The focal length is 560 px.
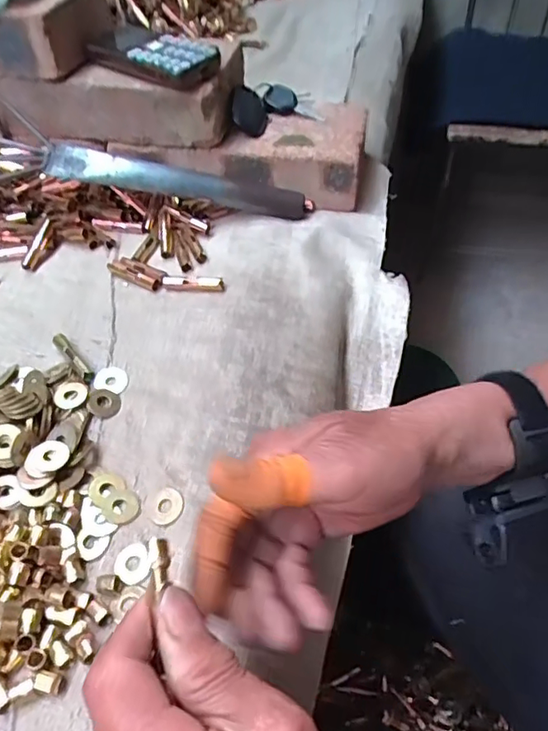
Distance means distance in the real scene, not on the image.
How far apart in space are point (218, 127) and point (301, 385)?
9.37 inches

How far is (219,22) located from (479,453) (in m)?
0.645

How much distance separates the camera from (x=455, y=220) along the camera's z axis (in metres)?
1.182

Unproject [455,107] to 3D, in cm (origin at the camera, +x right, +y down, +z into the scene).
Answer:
(27.8, -39.6, 85.6)

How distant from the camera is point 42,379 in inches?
14.36

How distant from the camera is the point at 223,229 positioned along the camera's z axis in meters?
0.478

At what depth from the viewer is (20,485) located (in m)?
0.321

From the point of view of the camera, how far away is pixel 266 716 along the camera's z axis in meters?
0.184

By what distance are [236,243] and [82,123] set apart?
17.6cm

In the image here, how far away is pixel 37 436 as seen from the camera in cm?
34.0

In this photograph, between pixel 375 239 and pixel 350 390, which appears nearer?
pixel 350 390

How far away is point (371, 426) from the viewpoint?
0.260m

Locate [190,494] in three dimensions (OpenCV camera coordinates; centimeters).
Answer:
(-4.9, 7.6, 32.6)

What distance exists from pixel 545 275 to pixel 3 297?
1.088m

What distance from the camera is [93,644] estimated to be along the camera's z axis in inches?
10.62

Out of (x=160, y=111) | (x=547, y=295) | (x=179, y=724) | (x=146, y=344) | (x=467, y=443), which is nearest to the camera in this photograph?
(x=179, y=724)

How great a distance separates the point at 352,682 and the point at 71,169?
512mm

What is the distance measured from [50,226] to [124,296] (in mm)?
103

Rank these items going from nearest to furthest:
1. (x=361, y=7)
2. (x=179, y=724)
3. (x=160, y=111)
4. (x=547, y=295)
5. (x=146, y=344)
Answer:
1. (x=179, y=724)
2. (x=146, y=344)
3. (x=160, y=111)
4. (x=361, y=7)
5. (x=547, y=295)

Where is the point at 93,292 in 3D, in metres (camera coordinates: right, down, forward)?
(-0.141, -0.057, 0.436)

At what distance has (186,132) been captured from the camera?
464 mm

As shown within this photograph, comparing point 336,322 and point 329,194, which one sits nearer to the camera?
point 336,322

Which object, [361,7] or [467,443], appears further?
[361,7]
